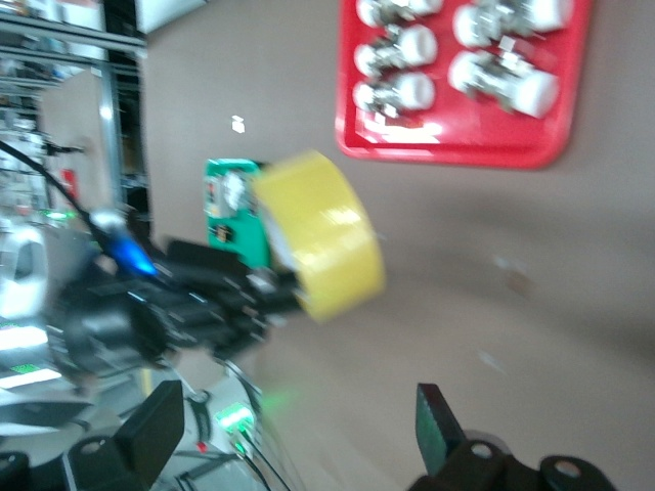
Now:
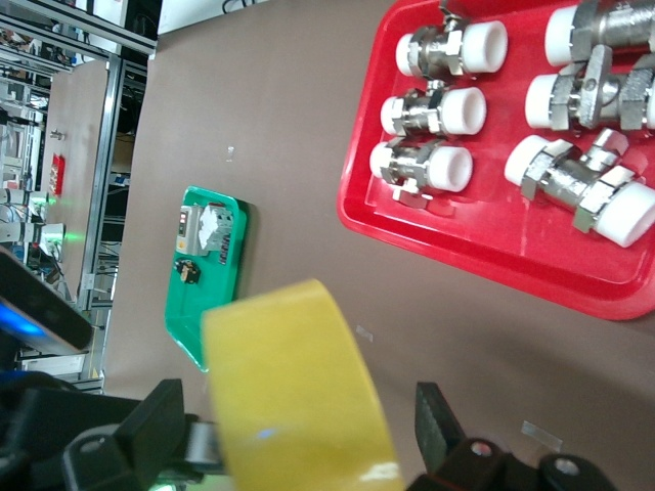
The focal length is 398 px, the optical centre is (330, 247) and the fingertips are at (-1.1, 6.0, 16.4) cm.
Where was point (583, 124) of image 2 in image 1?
[494, 38]
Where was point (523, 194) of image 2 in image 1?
[469, 98]
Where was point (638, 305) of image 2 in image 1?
[549, 153]
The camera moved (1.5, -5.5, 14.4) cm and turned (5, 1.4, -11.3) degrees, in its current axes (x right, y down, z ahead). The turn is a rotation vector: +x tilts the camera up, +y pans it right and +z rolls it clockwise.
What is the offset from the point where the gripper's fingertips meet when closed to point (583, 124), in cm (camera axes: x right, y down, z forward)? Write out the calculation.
In image 1: (494, 38)
Lens distortion: small
Without the rotation = (494, 38) rotated by (-5, -1.4, 11.3) degrees = (510, 115)
Disparity in x = 510 - 583 = -73 px
Pixels from centre = 510 - 330 = 180 px
Depth = (focal length · move right - pixels from centre · move ahead) / disparity = (398 · 1.5 - 180 · 14.4) / (-73) = (597 - 2592) / (-73) = -1995 / (-73) = 27.3 cm
Right of the camera ≈ 17.7 cm
Down from the camera ≈ -8.6 cm
Offset = (right, down, depth) - fingertips = (17.7, -8.6, 27.3) - (-1.1, 6.0, 16.4) = (18.8, -14.6, 10.9) cm
Is that point where the fingertips would close? no
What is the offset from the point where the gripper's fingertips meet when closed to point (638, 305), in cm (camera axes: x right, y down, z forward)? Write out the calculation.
In image 1: (549, 153)
Lens distortion: small
Without the rotation = (549, 153) rotated by (-5, -1.4, 11.3) degrees = (544, 232)
Disparity in x = 544 - 638 = -94 px
Pixels from centre = 544 - 330 = 214 px
Depth = (focal length · move right - pixels from centre · move ahead) / disparity = (398 · 1.5 - 214 · 14.4) / (-94) = (597 - 3081.6) / (-94) = -2484.6 / (-94) = 26.4 cm
Right of the camera ≈ 20.7 cm
Down from the camera ≈ 3.9 cm
Offset = (right, down, depth) - fingertips = (20.7, 3.9, 26.4) - (-1.1, 6.0, 16.4) = (21.8, -2.1, 10.0) cm
Is that point where the fingertips would close? no
